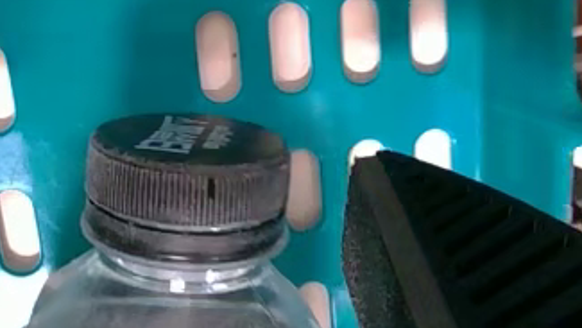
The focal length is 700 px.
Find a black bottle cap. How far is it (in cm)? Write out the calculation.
Location: (183, 189)
Edge pixels: (86, 184), (286, 191)
Size in pixels = √((286 − 86)² + (191 − 184)²) = 200 px
Actual size ≈ 3.7 cm
Depth = focal length × actual size ÷ size in pixels = 700 × 3.7 ÷ 200 = 12.9 cm
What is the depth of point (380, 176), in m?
0.113
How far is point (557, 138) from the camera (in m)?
0.154
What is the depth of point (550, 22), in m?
0.151
